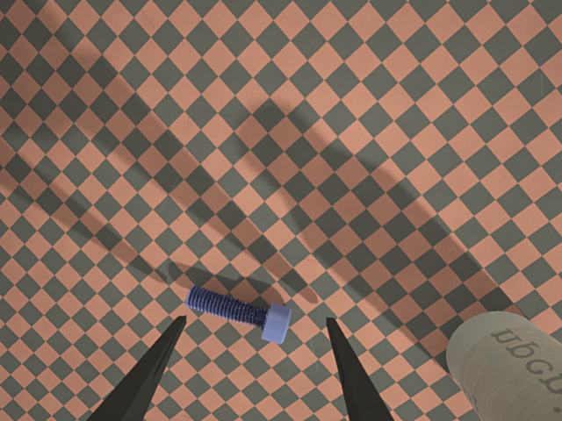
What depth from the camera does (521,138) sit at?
0.456ft

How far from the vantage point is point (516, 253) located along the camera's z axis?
14.7 centimetres

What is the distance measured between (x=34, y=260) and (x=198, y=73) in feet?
0.466

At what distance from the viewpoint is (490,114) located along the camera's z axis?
0.139m

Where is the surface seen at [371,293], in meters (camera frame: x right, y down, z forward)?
(0.048, 0.044, 0.158)

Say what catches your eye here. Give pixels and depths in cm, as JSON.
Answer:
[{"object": "bolt", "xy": [239, 311], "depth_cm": 15.1}]

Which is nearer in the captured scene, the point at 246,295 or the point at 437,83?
the point at 437,83

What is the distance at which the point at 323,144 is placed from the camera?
5.82 inches

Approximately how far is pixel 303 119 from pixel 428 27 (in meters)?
0.069

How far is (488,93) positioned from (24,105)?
0.762 feet

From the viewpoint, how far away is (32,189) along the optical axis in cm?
16.7

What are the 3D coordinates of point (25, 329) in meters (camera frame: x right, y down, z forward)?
(-0.155, 0.072, 0.182)

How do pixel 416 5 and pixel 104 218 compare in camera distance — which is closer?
pixel 416 5

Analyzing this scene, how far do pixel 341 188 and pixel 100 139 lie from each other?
0.128 meters

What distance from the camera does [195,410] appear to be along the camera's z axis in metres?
0.179

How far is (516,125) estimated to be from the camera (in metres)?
0.138

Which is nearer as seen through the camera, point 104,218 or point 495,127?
point 495,127

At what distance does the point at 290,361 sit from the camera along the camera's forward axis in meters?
0.168
